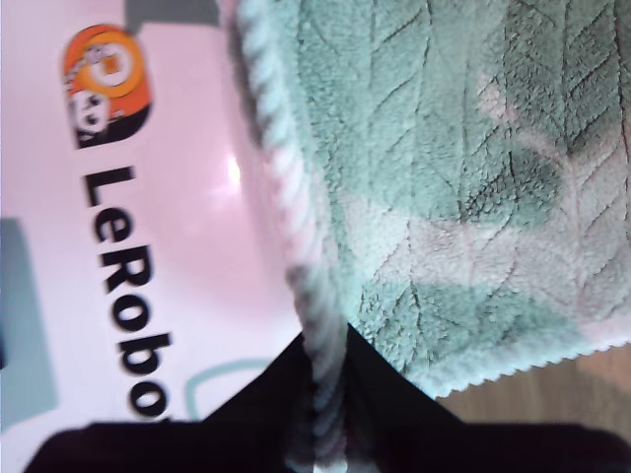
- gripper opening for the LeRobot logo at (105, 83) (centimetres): 3.4
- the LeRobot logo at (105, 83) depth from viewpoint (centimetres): 18.4
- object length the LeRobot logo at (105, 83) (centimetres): 4.8
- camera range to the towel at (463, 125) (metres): 0.165
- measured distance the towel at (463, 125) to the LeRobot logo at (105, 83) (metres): 0.144
